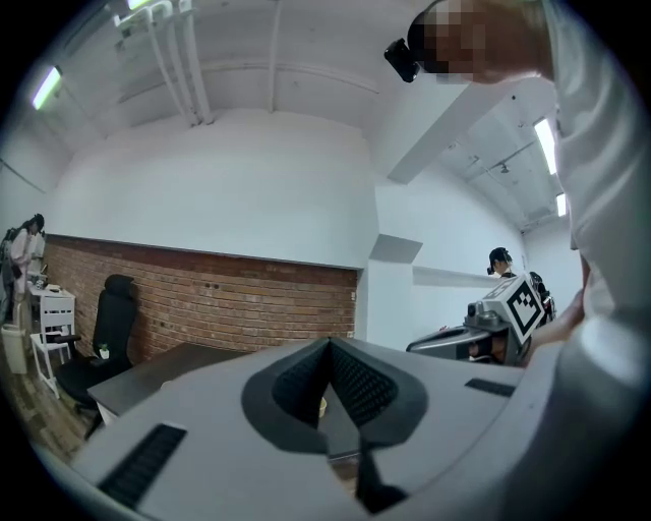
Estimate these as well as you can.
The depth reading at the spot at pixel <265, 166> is 109.3 cm.
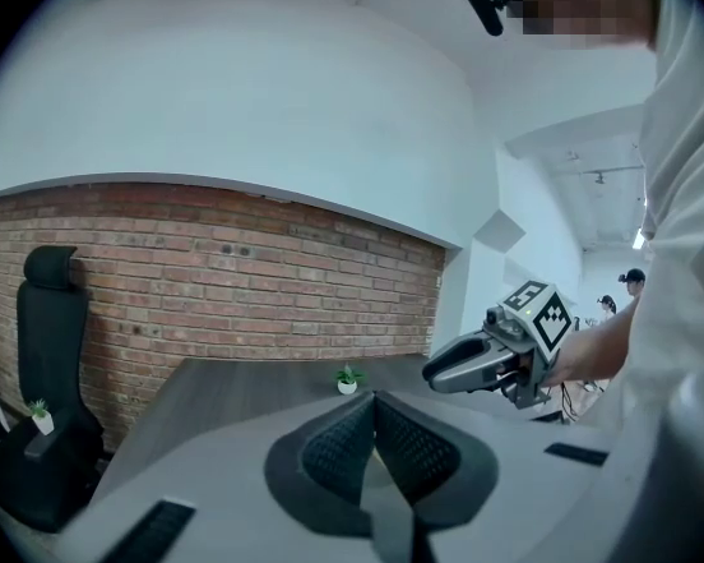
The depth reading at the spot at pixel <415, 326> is 106.4 cm.
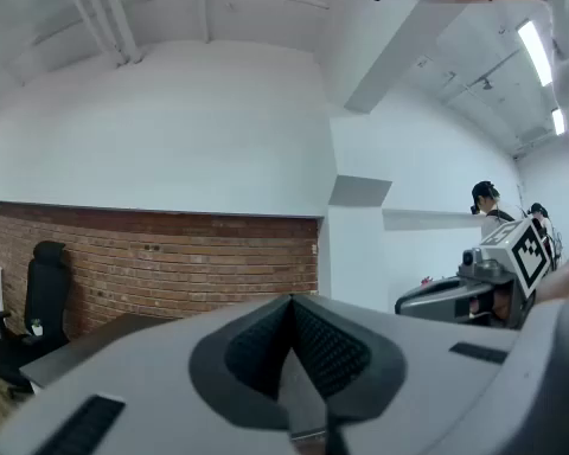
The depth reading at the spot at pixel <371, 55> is 64.0 cm.
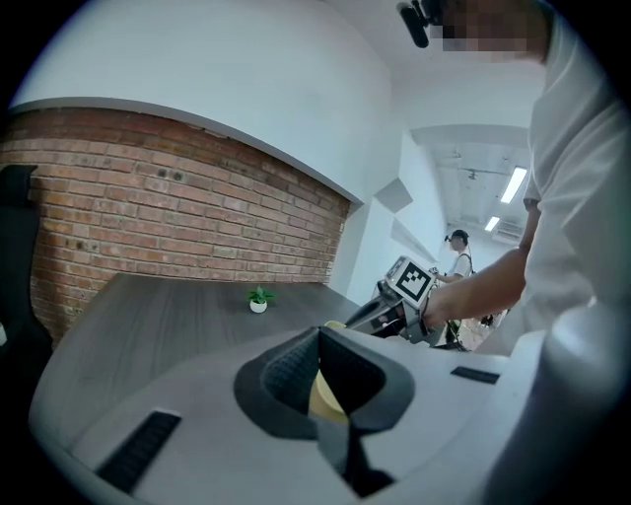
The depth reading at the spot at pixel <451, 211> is 341.2 cm.
